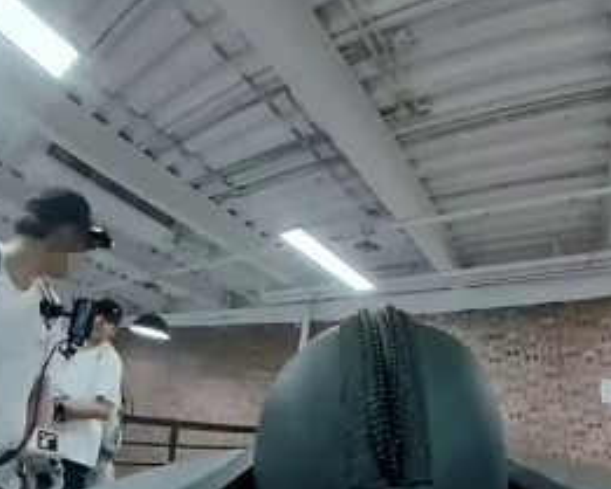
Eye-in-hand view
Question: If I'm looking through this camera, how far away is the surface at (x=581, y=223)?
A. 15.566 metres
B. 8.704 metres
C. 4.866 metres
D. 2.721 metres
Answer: D. 2.721 metres

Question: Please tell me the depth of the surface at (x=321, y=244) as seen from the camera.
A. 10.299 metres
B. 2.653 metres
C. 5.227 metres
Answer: B. 2.653 metres

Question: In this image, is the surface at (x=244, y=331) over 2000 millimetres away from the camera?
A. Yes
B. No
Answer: A. Yes

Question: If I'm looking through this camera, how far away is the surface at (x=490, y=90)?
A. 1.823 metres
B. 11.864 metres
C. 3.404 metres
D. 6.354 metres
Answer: A. 1.823 metres

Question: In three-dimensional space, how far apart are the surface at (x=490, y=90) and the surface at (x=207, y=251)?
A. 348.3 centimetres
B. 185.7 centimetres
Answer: A. 348.3 centimetres

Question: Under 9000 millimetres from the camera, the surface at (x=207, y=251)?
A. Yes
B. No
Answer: A. Yes

